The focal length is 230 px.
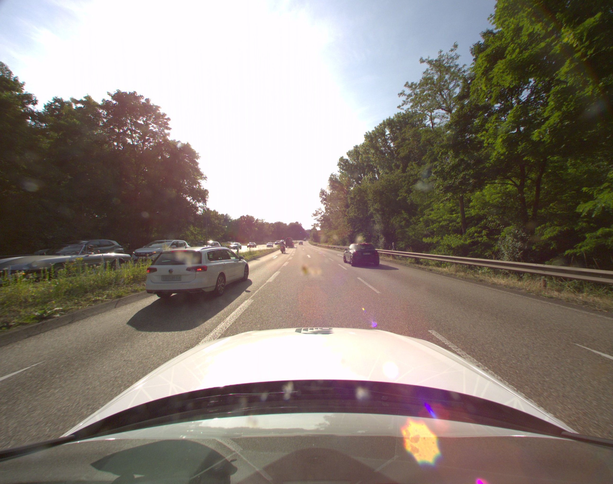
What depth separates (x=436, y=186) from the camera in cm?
1110

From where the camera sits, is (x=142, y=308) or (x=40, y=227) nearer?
(x=142, y=308)

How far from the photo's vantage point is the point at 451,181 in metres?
12.7

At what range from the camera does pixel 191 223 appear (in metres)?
41.1

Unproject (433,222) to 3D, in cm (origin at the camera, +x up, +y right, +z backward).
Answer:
(227, 1592, -2971)

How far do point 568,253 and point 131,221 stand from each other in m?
44.7

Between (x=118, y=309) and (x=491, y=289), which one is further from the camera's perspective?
(x=491, y=289)

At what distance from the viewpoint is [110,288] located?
21.6 ft

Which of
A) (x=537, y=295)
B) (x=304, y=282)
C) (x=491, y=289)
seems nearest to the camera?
(x=537, y=295)

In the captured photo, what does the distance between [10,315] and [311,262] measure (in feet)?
45.9

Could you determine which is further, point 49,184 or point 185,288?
point 49,184

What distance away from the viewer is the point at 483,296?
6.14 meters

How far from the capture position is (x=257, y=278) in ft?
33.0

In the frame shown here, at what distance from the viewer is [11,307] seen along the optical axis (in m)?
4.56

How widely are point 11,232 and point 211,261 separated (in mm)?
21833

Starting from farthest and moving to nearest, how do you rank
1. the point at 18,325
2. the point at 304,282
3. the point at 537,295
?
1. the point at 304,282
2. the point at 537,295
3. the point at 18,325

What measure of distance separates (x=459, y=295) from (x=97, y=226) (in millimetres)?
33829

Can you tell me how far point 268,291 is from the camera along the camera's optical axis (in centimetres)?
719

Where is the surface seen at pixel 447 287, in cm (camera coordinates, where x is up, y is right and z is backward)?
(-148, 439, -739)

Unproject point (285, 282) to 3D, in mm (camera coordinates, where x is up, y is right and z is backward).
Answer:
(-1579, -960, -8690)

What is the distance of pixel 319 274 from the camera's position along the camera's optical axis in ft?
36.3

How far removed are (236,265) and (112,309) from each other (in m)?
3.60

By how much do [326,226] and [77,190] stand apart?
47370 mm
